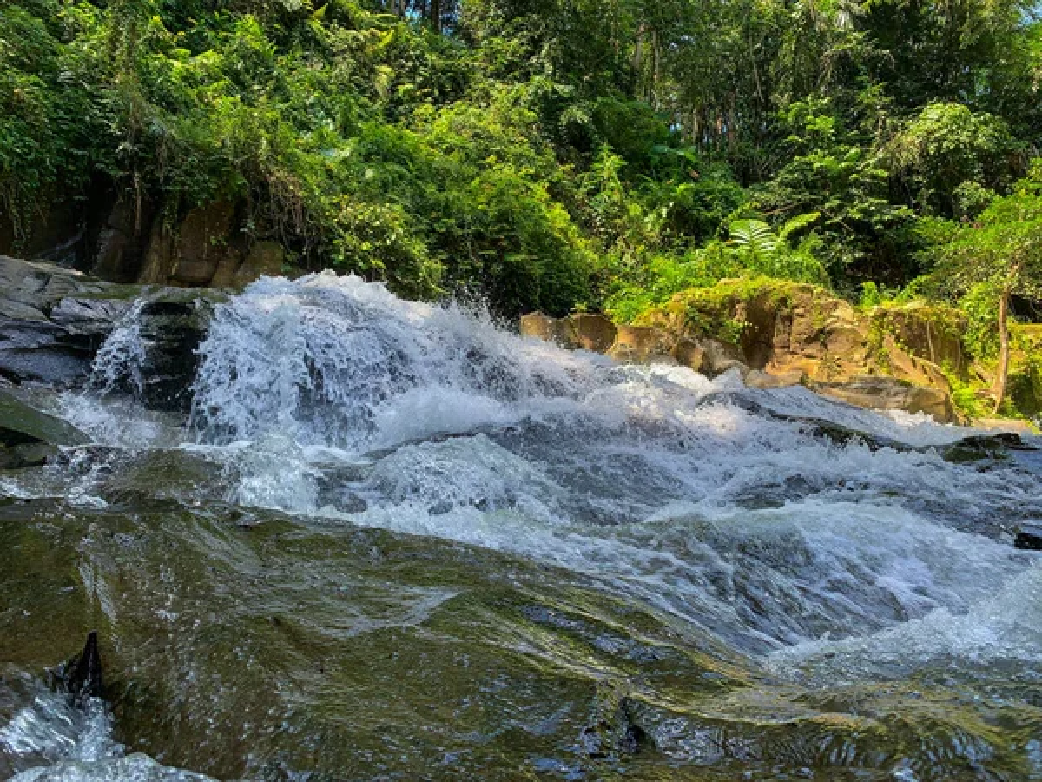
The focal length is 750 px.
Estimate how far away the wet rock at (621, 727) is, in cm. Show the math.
Edges: (581, 740), (653, 740)
True size ≈ 16.4 cm
Apparent size = 653 - 581 = 72 px
Distance = focal length · true size / apparent size = 750 · 16.4 / 72 = 170.8 cm
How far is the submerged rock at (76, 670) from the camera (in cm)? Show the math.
Edges: (89, 632), (89, 698)
True size ≈ 16.7 cm
Apparent size = 698 - 632 = 66 px
Distance = focal length · true size / apparent size = 750 · 16.7 / 66 = 189.8 cm
